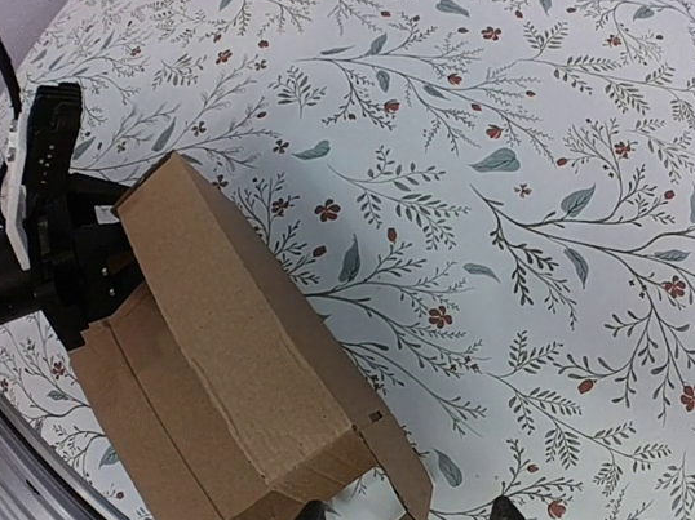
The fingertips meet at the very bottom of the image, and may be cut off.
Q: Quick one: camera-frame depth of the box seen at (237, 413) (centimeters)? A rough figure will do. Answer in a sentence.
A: The image puts the box seen at (237, 413) at a depth of 18 centimetres.
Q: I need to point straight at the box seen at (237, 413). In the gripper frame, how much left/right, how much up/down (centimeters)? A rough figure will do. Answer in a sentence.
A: The sideways and vertical offset from the gripper's axis to the box seen at (237, 413) is 7 centimetres to the left and 4 centimetres down.
